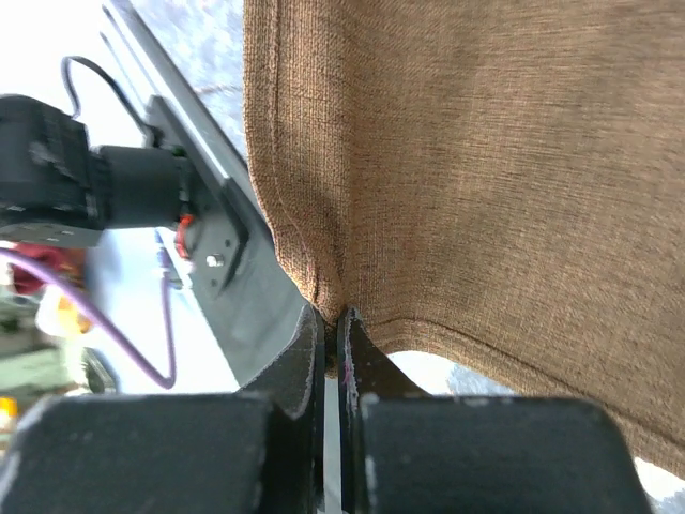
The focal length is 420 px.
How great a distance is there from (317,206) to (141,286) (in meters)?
0.409

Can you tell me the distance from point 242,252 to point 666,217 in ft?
0.778

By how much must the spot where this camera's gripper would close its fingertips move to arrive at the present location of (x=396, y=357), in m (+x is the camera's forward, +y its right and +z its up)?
(0.045, 0.028, -0.025)

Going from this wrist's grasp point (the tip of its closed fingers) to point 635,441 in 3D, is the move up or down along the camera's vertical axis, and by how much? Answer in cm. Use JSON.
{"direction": "down", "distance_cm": 3.6}

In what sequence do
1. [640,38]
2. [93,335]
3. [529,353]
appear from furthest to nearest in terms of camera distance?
[93,335] → [529,353] → [640,38]

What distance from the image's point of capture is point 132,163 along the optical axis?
0.981 ft

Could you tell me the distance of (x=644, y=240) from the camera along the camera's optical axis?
0.123m

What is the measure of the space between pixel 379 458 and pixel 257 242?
0.256m

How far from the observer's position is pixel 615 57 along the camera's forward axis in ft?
0.400

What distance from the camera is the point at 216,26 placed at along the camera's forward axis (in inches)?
11.64

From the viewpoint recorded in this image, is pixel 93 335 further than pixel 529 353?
Yes

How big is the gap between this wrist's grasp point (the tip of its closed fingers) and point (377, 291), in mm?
20

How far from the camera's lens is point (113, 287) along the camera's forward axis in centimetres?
57.2

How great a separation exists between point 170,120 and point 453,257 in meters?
0.294

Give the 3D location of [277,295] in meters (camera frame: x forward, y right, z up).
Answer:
(0.266, -0.040, -0.023)

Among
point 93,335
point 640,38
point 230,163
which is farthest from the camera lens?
point 93,335

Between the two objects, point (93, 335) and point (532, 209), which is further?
point (93, 335)

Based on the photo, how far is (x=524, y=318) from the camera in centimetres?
14.7

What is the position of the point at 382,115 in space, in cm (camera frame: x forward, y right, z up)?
(14.9, 1.5, 5.1)

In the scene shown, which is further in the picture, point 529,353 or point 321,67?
point 529,353

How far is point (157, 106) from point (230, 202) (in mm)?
145

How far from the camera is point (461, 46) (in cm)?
14.6

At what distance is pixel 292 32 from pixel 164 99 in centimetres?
30.4

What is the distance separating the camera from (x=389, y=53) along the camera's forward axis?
0.145 m

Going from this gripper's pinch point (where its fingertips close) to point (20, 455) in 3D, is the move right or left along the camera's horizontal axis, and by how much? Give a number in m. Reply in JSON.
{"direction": "left", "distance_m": 0.022}

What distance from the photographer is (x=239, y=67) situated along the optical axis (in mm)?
278

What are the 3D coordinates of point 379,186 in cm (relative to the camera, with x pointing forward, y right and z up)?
(15.2, 1.4, 2.6)
